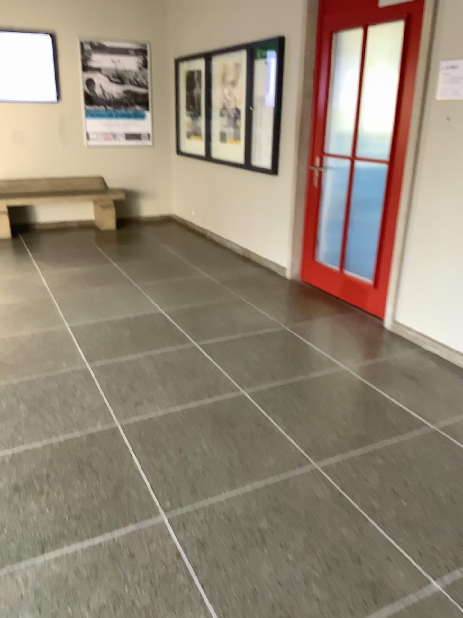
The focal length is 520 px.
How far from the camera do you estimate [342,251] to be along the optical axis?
13.5 ft

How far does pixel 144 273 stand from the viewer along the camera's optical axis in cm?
482

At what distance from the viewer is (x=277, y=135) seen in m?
4.59

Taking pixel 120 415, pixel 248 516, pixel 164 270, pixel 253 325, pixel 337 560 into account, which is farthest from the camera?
pixel 164 270

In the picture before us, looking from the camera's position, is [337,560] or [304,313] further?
[304,313]

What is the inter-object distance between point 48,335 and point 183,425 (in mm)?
1443

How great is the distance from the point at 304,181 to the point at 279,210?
0.43 metres

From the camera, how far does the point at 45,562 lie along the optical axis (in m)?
1.75

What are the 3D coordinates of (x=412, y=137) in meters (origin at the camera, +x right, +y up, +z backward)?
(1.13, 1.06, -3.26)

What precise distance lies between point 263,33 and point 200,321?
268 cm

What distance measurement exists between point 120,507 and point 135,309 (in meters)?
2.13

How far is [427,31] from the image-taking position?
10.1 feet

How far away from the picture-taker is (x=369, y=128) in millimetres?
3635

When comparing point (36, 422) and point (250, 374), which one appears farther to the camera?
point (250, 374)

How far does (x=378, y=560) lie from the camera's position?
5.80ft

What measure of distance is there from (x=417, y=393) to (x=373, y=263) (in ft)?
4.06

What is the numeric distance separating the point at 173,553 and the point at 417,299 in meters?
2.32

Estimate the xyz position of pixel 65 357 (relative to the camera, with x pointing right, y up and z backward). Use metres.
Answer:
(-1.03, -0.31, -3.19)

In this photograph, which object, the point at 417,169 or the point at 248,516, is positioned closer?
the point at 248,516

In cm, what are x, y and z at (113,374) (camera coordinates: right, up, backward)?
(-69, -39, -299)

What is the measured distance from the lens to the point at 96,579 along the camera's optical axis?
1.68m

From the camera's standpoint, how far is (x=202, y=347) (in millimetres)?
3350

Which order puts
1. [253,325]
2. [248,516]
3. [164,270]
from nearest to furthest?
[248,516], [253,325], [164,270]
